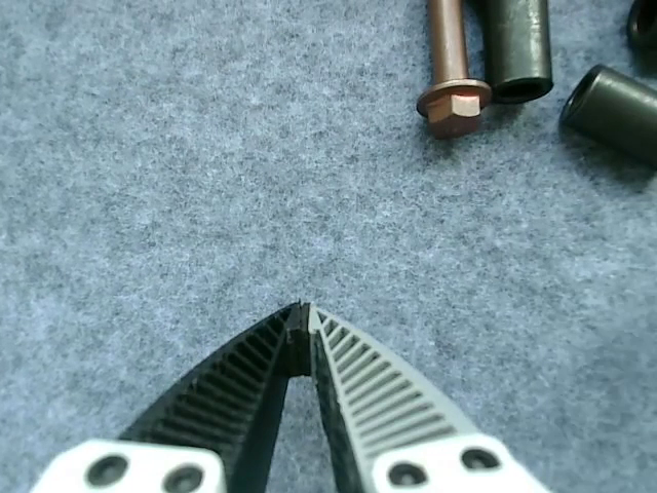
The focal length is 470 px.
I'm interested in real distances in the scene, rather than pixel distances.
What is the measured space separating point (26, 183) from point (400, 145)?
107 mm

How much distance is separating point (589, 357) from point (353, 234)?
0.234 feet

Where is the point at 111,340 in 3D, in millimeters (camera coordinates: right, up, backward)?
(-57, -27, -128)

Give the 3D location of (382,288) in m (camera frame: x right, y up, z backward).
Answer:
(0.017, -0.013, -0.128)

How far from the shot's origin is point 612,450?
0.403ft

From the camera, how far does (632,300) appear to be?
126 mm

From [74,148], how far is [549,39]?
13.3 centimetres

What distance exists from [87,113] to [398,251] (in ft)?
0.32

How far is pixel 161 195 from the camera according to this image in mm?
132

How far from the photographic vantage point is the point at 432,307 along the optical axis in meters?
0.13

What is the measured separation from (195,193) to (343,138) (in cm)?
4.5

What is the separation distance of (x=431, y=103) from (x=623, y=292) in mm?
73

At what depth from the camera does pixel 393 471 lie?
0.07m

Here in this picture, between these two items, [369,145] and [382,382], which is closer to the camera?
[382,382]

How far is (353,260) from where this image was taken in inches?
5.08

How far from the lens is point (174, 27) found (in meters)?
0.14

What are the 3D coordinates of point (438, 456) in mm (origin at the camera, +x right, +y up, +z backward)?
(18, -34, -73)

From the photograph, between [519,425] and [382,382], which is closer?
[382,382]

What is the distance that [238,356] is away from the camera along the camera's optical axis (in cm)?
10.1

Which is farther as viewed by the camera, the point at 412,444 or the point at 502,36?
the point at 502,36

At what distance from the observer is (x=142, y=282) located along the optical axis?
12.9 centimetres
